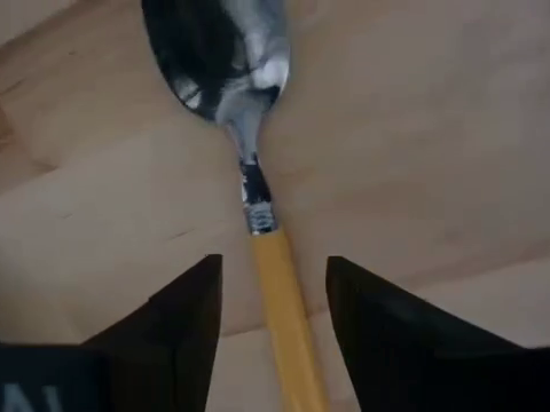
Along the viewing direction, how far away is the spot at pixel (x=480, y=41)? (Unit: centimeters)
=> About 11cm
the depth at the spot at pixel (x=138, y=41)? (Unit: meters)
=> About 0.12m
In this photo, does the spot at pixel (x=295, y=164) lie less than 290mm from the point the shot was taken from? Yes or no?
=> Yes
